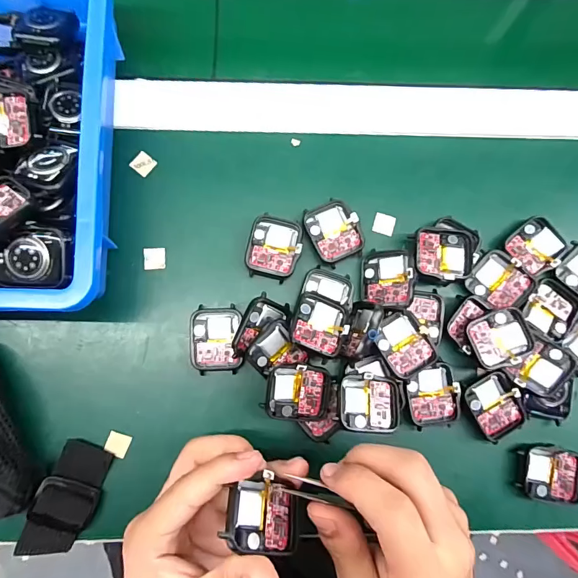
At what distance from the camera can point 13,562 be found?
2.696 ft

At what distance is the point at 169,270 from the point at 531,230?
275 mm

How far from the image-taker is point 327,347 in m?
0.263

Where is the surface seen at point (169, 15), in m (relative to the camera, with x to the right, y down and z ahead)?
(-0.098, -0.223, 0.321)

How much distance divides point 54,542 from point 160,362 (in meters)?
0.134

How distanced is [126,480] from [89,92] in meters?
0.257

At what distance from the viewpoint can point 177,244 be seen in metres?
0.291

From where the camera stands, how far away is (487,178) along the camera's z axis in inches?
12.86

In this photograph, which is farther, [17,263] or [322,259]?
[322,259]

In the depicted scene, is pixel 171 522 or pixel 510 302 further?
pixel 510 302

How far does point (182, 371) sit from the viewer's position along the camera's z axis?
27.3 cm

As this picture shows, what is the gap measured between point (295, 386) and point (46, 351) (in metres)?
0.180

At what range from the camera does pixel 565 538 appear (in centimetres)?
86.2

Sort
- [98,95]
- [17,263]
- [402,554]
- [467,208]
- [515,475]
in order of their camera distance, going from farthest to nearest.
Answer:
1. [467,208]
2. [515,475]
3. [98,95]
4. [17,263]
5. [402,554]

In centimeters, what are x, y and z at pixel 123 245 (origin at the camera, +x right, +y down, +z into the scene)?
(-12.3, -3.2, 28.3)

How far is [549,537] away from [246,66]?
111.3 cm

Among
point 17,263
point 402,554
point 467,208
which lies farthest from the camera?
point 467,208

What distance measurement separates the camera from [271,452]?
0.894 ft

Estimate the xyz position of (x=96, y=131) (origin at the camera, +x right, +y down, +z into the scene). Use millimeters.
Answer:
(-118, -96, 235)

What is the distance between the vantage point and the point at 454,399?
280 mm

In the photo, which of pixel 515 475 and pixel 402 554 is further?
pixel 515 475

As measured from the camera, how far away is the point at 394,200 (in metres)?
0.315

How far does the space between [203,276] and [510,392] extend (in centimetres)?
23.8
